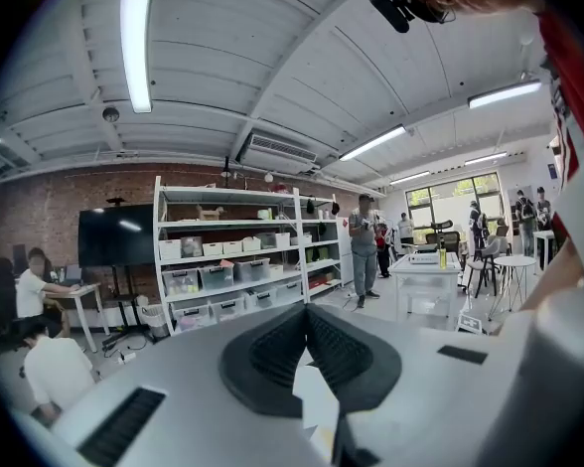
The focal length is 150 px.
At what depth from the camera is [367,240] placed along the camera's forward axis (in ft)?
6.808

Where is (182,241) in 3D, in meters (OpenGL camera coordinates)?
(-1.279, -0.099, -1.551)

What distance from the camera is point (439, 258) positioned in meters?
0.927

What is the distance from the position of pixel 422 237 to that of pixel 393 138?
4060 mm

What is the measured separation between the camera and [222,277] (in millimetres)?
1728

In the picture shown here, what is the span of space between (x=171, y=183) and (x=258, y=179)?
1.533 metres

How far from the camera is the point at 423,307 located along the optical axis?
57.50 inches

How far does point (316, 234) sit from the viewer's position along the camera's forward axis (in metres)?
3.281

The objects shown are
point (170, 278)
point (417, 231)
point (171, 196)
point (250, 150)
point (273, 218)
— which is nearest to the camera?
point (170, 278)

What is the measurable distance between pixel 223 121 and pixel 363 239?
2.673m

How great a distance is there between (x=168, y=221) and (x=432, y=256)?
323.0 cm

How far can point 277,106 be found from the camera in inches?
64.23

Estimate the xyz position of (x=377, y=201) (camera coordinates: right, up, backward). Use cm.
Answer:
(343.1, 130.4, -538.7)

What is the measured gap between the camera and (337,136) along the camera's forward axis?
2.330 metres

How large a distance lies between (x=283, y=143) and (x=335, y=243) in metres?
2.122

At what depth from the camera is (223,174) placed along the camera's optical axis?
196.4cm

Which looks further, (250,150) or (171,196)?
(250,150)

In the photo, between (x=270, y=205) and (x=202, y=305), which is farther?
(x=270, y=205)

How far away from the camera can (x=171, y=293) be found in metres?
1.436

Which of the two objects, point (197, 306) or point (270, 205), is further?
point (270, 205)

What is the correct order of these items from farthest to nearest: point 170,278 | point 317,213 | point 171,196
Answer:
point 317,213 → point 171,196 → point 170,278

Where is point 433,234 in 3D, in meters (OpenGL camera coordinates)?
(2.086, -0.027, -1.686)

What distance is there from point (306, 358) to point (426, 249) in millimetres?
1519
